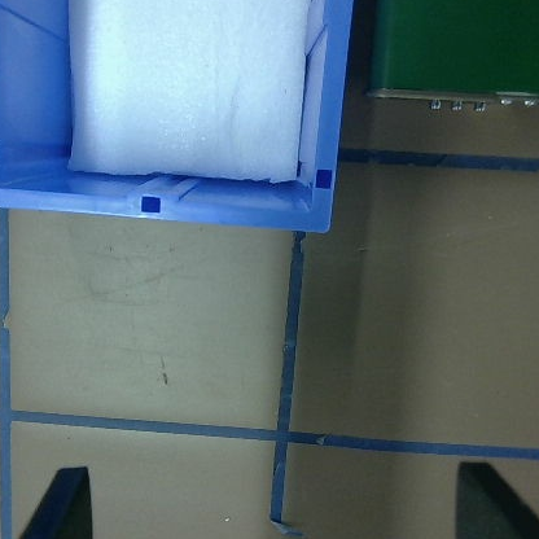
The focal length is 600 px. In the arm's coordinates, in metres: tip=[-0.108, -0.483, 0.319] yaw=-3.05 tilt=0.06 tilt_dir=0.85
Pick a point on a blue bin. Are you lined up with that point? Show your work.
Blue bin: at (21, 9)
Where the gripper would land: (259, 272)
Error right in the image ≈ -0.136 m
Error up in the image ≈ 0.177 m
Image right, in the arm's axes = (cos(yaw), sin(yaw)) = (cos(-3.05), sin(-3.05)) = (-0.996, -0.091)
Image up, in the arm's axes = (-sin(yaw), cos(yaw)) = (0.091, -0.996)
Move = error right * image right + error up * image up = -0.136 * (-0.996, -0.091) + 0.177 * (0.091, -0.996) = (0.152, -0.164) m
Goal = tip + move = (-0.108, -0.483) + (0.152, -0.164) = (0.044, -0.647) m
Distance to move = sqrt(0.152^2 + (-0.164)^2) = 0.224 m
Lined up (within 0.02 m)? 0.224 >= 0.02, so no
